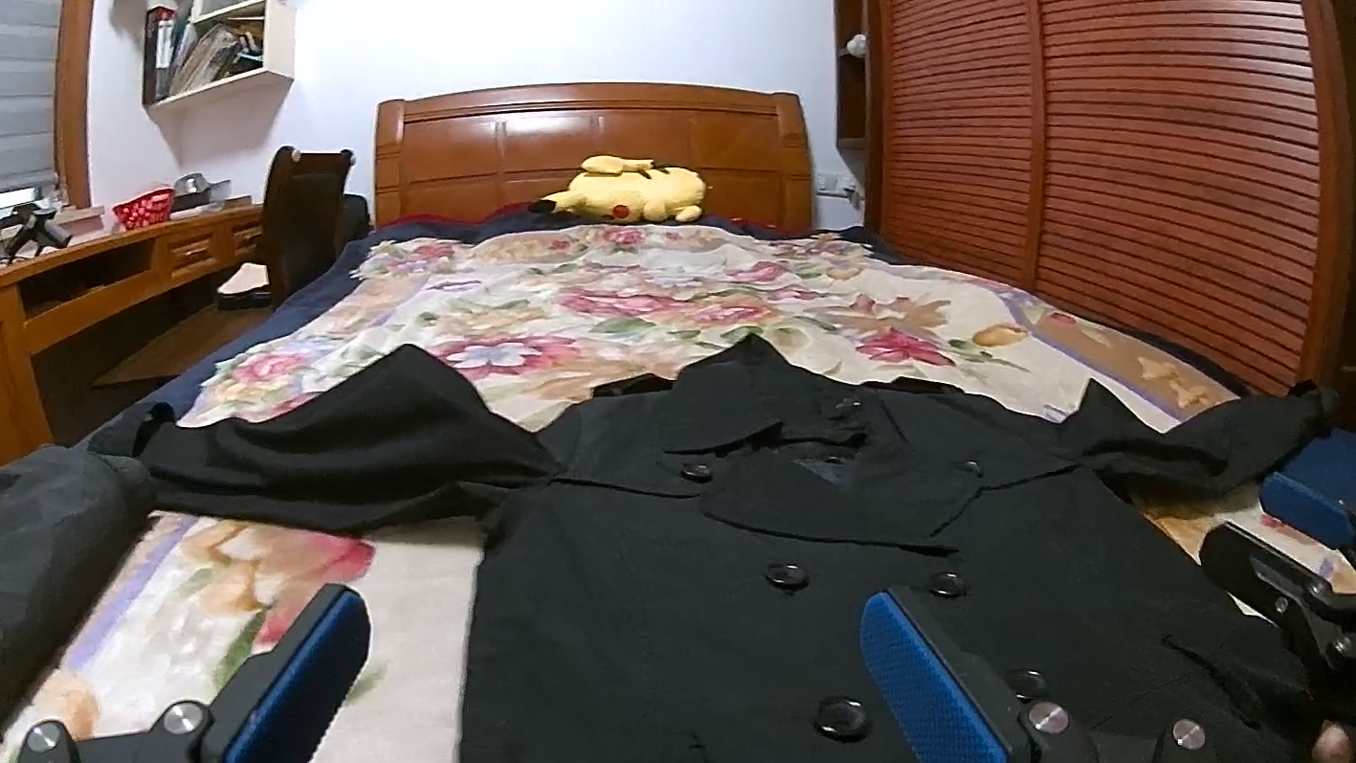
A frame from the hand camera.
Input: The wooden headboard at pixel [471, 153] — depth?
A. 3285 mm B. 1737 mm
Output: B
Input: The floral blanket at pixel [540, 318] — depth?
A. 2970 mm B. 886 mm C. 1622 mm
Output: B
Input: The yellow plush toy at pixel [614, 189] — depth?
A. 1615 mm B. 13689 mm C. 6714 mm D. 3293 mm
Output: A
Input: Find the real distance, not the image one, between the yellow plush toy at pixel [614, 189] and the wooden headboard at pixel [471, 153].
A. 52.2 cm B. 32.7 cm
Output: A
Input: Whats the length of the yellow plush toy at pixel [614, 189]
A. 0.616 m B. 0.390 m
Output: B
